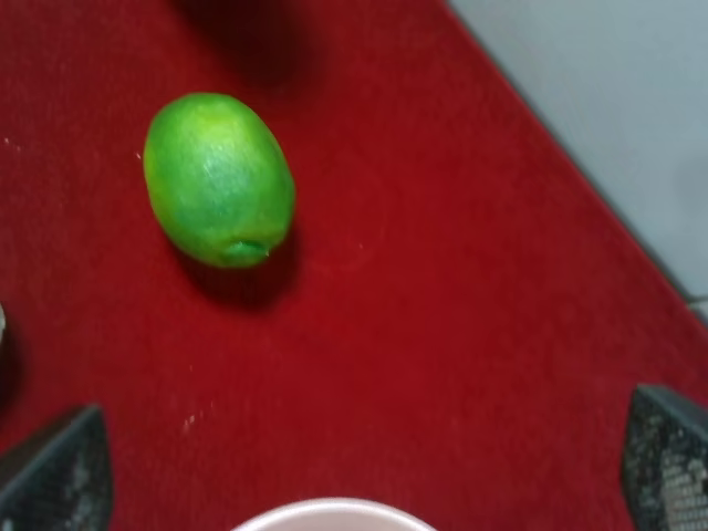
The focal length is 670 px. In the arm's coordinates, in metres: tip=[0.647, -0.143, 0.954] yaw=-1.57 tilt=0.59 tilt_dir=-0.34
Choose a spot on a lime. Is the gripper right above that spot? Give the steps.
Lime: pixel (217, 174)
Where the gripper would land: (246, 397)
Offset right in the image ~ -0.021 m
Offset up in the image ~ 0.092 m
Image right, in the arm's axes = (cos(yaw), sin(yaw)) = (cos(-1.57), sin(-1.57)) = (0.001, -1.000)
Image up, in the arm's axes = (-sin(yaw), cos(yaw)) = (1.000, 0.001)
Move = offset right * image right + offset up * image up = -0.021 * (0.001, -1.000) + 0.092 * (1.000, 0.001) = (0.092, 0.021) m
Goal = tip + move = (0.647, -0.143) + (0.092, 0.021) = (0.739, -0.122) m
Distance to move = sqrt(0.092**2 + 0.021**2) = 0.094 m
Lined up (within 0.02 m)? 0.094 >= 0.02, so no
